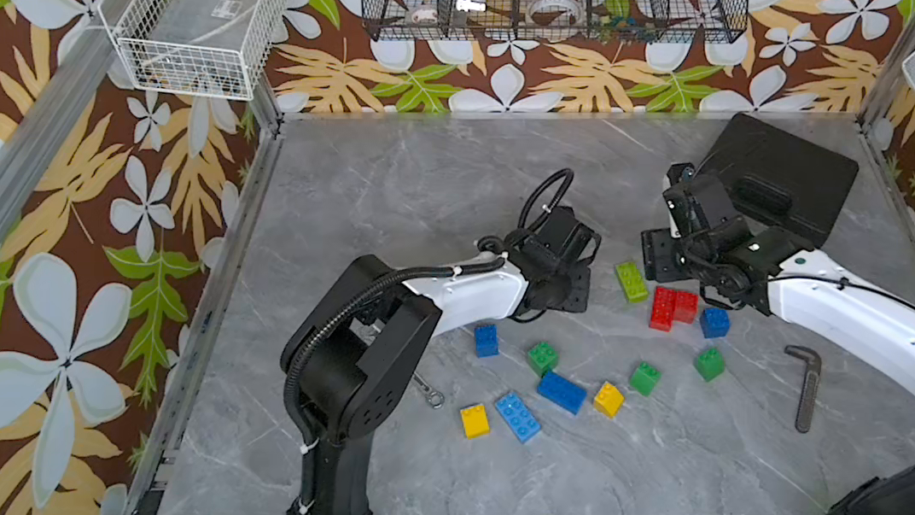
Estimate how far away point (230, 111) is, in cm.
112.9
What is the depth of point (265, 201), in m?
1.111
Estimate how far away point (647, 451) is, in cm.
84.2
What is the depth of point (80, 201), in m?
0.742
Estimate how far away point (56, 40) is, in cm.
71.2
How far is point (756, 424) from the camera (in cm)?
86.5
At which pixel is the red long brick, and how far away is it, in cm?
(669, 307), 94.9 cm
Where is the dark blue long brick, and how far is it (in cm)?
(571, 395), 87.7 cm
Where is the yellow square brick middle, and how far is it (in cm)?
(609, 401), 86.5 cm
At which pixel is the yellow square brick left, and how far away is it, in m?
(475, 421), 0.847 m
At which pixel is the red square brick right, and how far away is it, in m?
(684, 305), 0.939 m
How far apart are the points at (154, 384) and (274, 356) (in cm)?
16.7
